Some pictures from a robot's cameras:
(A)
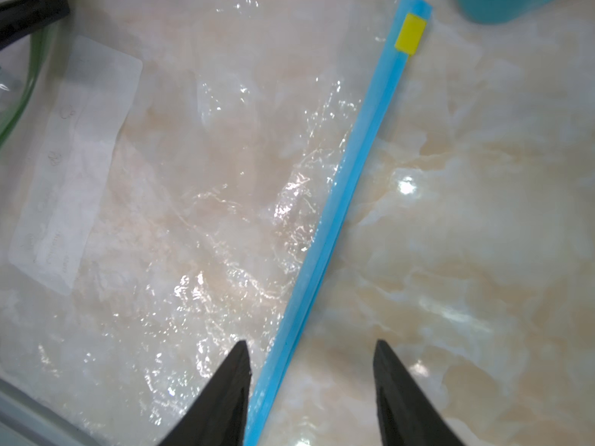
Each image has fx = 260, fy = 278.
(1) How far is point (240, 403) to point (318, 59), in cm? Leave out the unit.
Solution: 14.0
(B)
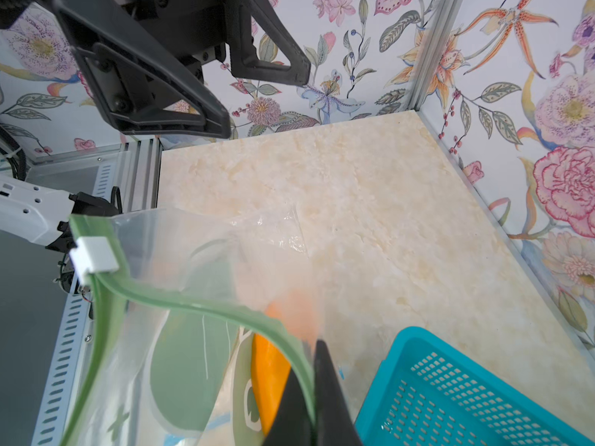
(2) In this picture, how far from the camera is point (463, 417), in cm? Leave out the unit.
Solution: 36.5
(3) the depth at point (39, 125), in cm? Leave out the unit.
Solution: 62.1
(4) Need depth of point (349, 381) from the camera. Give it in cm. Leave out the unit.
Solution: 40.4
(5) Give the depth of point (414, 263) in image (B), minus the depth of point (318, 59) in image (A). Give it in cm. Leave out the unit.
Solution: 37.0
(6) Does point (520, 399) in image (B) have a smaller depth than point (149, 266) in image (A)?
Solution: no
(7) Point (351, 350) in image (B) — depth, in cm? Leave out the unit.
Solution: 42.5
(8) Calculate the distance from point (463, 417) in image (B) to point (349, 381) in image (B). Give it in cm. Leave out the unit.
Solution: 16.9
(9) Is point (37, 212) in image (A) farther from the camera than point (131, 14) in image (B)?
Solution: yes
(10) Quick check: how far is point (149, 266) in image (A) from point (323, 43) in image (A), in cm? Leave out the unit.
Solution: 14.7
